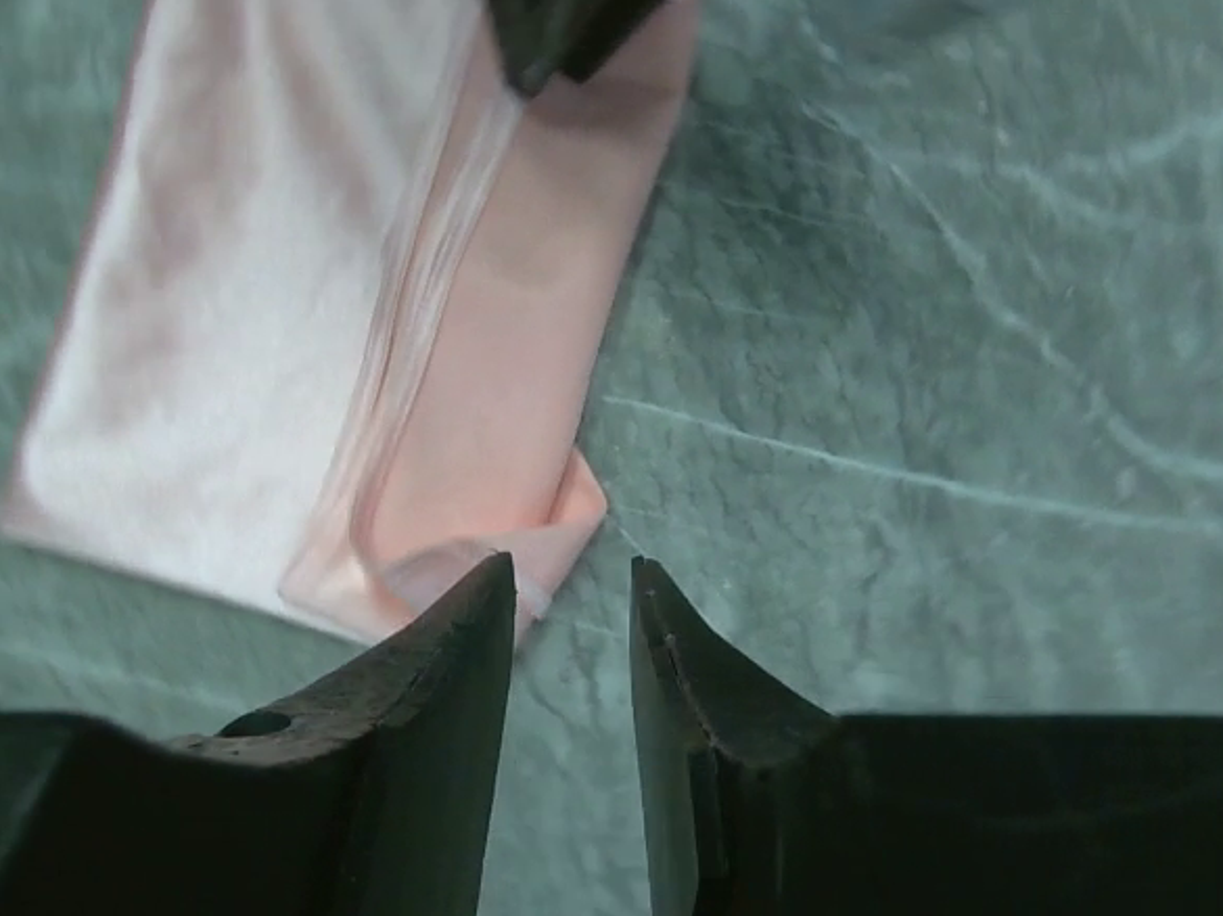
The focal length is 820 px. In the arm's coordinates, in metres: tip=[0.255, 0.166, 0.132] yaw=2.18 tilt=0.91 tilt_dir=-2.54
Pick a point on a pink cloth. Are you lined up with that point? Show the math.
Pink cloth: pixel (310, 398)
Spot straight below the gripper: (579, 546)
Gap right in the picture ≈ -0.089 m
Gap up in the picture ≈ 0.047 m
Picture right, in the arm's axes = (cos(yaw), sin(yaw)) = (cos(2.18), sin(2.18)) = (-0.572, 0.820)
Picture up, in the arm's axes = (-sin(yaw), cos(yaw)) = (-0.820, -0.572)
Move = gap right × picture right + gap up × picture up = -0.089 × (-0.572, 0.820) + 0.047 × (-0.820, -0.572) = (0.012, -0.100) m
Goal = tip + move = (0.255, 0.166) + (0.012, -0.100) = (0.267, 0.066) m
Length of the move = √(0.012² + (-0.100)²) = 0.101 m
Lined up (within 0.02 m)? 0.101 ≥ 0.02, so no
